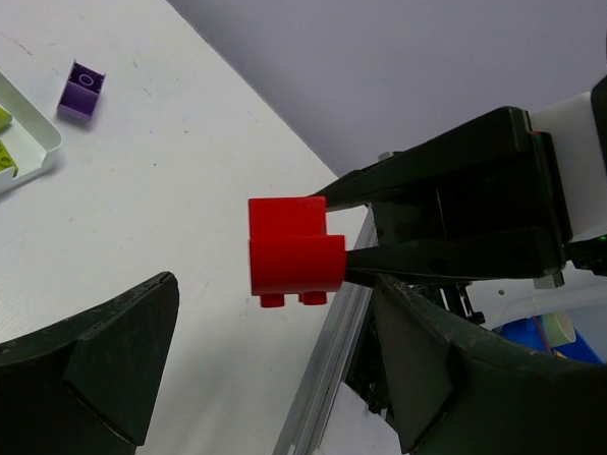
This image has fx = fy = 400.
Query: Could you estimate how far pixel (492, 396) is from the camera, in centimetres? Format: JSON
Result: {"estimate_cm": 6.2}
Query: Looking at this photo, is pixel (131, 100) or pixel (427, 13) farther from where the picture was taken? Format: JSON
Result: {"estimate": "pixel (427, 13)"}
Query: Is pixel (250, 346) nearer the camera than pixel (425, 326) is? Format: JSON
Result: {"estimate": false}
